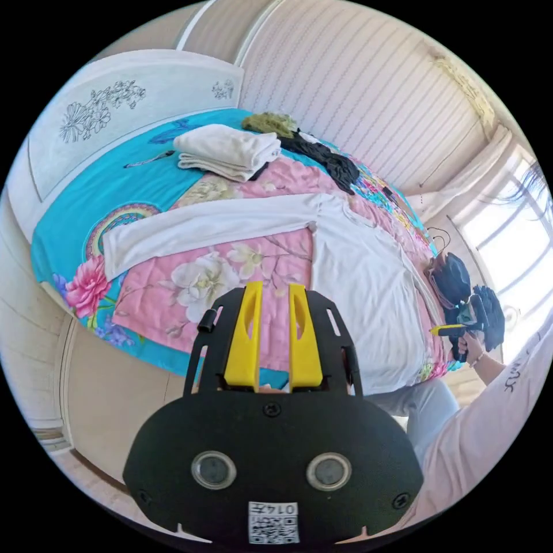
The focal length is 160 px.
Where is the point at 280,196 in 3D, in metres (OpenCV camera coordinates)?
(0.001, -0.292, 0.511)

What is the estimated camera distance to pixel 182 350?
0.816 ft

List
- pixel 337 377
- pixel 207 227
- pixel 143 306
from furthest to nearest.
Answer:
pixel 207 227, pixel 143 306, pixel 337 377

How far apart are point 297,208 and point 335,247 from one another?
0.17 m

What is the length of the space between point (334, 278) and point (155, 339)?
1.428 ft

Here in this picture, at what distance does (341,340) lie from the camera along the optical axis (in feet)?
0.25

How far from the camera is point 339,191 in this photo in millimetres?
723

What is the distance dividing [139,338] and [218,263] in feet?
0.77

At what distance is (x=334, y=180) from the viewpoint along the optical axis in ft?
2.65

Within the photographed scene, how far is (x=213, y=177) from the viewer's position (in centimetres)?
46.0

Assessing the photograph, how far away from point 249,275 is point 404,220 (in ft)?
4.86

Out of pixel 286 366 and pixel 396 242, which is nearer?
pixel 286 366

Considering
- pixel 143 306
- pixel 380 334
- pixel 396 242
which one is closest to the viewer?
pixel 143 306

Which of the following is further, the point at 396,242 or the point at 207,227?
the point at 396,242

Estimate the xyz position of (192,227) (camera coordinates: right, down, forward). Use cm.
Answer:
(-19.9, -12.2, 32.6)

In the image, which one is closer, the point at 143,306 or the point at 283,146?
the point at 143,306

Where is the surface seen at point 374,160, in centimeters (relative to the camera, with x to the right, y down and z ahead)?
(124.2, -159.6, 156.4)

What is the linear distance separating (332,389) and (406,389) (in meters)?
0.91

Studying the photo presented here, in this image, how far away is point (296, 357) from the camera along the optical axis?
70mm

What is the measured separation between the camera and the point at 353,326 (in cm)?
38.3

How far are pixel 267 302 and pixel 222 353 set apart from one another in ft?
0.85

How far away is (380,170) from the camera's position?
165.0 centimetres

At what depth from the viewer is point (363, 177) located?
3.861ft
